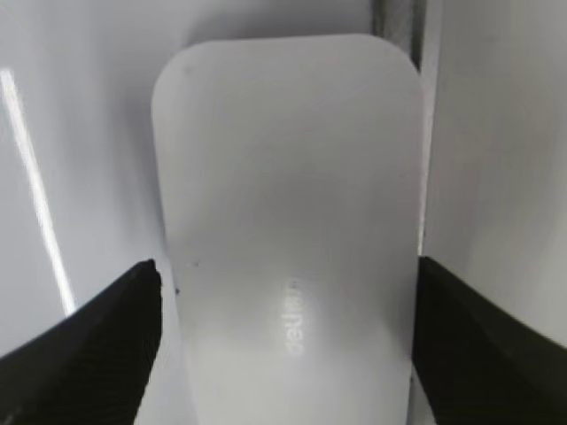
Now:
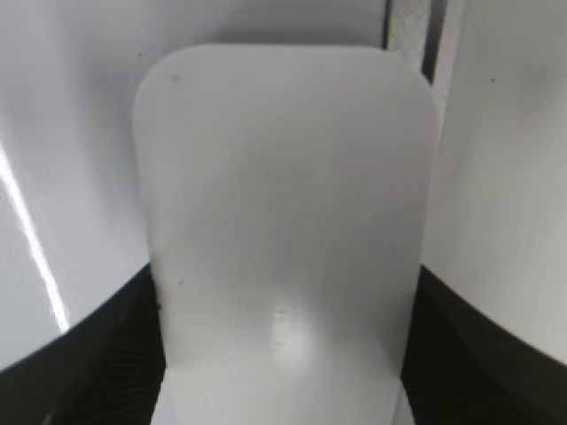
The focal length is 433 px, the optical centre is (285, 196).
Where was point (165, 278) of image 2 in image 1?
moved
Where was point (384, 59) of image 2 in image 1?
moved
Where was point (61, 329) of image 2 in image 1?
[3, 99]
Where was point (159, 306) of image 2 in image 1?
on the gripper
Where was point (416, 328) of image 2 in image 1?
on the gripper
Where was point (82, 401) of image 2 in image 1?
on the gripper
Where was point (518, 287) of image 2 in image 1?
out of view
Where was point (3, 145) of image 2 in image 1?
out of view
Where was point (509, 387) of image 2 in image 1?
on the gripper
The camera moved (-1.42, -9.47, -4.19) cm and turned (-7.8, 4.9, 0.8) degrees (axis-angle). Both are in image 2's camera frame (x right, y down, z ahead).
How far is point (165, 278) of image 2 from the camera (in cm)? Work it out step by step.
Same point in image 1: it moved, so can't triangulate
Depth by eye ≈ 10.1 cm
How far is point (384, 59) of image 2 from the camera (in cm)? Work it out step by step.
Same point in image 1: it moved, so can't triangulate
Depth by eye ≈ 8.5 cm
